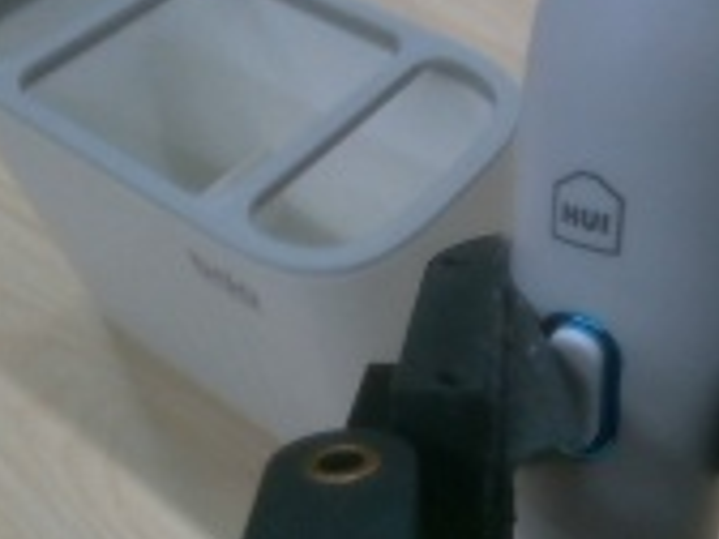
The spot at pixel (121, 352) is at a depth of 32 centimetres.
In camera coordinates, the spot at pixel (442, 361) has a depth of 8 centimetres.
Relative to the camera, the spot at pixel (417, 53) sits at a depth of 23 centimetres.
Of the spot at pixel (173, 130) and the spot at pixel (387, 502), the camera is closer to the spot at pixel (387, 502).
